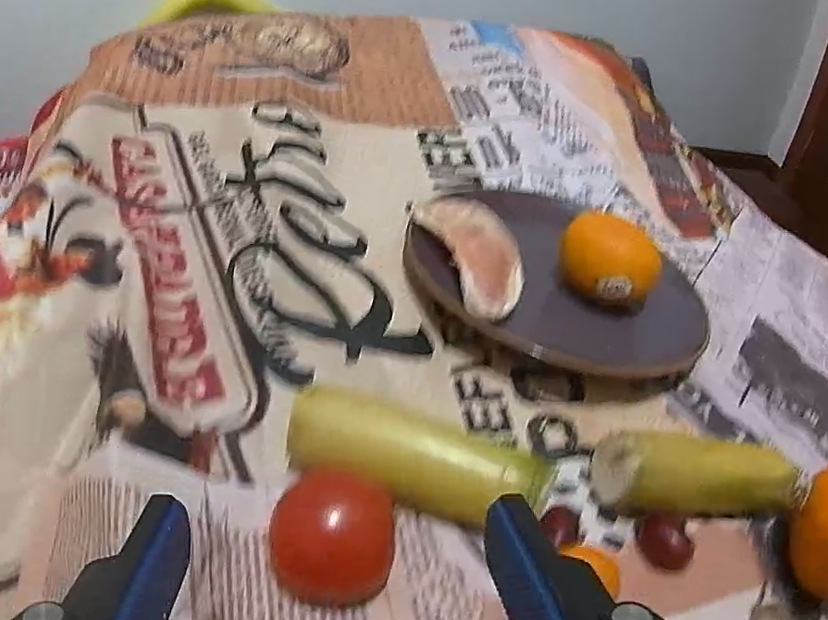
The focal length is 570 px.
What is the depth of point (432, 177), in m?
0.416
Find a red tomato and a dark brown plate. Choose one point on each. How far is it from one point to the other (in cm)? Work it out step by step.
Red tomato: at (330, 532), depth ≈ 18.1 cm
Dark brown plate: at (551, 324), depth ≈ 29.1 cm
Difference across the image ≈ 13.9 cm
Depth difference = 29.1 - 18.1 = 11.0 cm
Distance = √(difference across the image² + depth difference²) = √(13.9² + 11.0²) = 17.7 cm
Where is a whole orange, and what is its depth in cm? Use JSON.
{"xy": [608, 257], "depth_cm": 29.0}
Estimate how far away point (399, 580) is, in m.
0.205
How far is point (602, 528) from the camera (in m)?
0.218
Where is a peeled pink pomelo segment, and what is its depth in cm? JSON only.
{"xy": [485, 249], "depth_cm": 30.4}
